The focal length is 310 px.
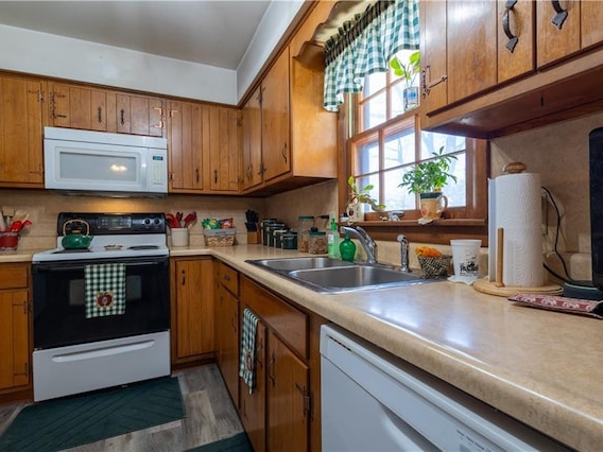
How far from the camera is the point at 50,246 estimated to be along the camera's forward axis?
252cm

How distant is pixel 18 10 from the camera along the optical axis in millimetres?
2052

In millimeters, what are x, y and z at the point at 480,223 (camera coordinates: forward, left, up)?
(1129, -644, 10)

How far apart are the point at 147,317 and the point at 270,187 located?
1.31m

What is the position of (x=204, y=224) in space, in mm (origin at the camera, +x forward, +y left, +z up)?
(2899, 921, 15)

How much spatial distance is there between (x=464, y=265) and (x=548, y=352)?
594mm

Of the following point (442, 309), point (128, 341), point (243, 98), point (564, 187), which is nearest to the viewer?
point (442, 309)

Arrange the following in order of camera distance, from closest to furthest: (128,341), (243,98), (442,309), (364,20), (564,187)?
(442,309)
(564,187)
(364,20)
(128,341)
(243,98)

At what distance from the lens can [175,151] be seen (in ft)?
8.85

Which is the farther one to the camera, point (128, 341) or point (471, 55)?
point (128, 341)

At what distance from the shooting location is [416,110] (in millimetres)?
1473

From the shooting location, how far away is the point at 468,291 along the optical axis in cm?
91

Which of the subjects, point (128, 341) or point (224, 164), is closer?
point (128, 341)

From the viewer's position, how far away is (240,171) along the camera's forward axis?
2947 millimetres

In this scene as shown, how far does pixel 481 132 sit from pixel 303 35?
45.2 inches

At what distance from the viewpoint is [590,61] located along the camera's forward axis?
23.0 inches

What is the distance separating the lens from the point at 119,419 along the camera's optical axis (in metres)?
1.77

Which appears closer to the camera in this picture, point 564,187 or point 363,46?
point 564,187

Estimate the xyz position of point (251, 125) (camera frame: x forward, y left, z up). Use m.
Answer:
(2.62, 0.43, 0.85)

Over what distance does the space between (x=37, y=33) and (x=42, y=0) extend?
440 mm

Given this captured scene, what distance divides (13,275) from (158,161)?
1249mm

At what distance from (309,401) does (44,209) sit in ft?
9.04

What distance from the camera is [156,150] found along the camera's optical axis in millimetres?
2572
